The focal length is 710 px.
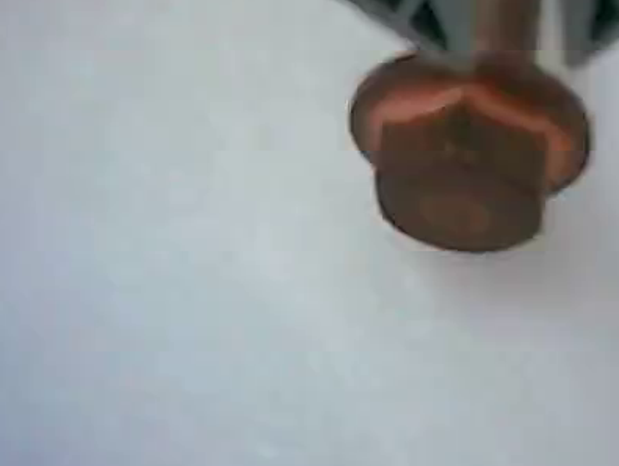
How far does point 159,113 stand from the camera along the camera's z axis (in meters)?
0.131

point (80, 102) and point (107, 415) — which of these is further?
point (107, 415)

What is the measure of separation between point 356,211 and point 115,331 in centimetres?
6.2

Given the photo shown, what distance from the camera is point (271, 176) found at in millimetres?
139

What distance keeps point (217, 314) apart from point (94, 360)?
0.104 feet

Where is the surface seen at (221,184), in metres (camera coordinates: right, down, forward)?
(-0.017, -0.010, 0.140)

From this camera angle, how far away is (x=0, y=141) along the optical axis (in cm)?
13.3

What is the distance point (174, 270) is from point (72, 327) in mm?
29

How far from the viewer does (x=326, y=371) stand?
170 mm

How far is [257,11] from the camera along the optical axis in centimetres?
12.0

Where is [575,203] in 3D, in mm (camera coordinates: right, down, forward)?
(54, -6, 144)

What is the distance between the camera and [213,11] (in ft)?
0.393

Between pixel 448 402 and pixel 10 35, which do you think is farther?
pixel 448 402

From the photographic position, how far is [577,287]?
157mm

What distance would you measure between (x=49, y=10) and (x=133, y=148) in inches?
1.13

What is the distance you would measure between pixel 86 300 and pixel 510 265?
92 millimetres

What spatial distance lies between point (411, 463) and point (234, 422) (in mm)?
48

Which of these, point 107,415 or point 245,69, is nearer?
point 245,69

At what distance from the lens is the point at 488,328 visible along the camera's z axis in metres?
0.164

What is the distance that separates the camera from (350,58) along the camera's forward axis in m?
0.126

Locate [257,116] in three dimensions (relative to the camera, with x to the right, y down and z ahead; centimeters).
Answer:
(-1.0, -2.2, 13.2)
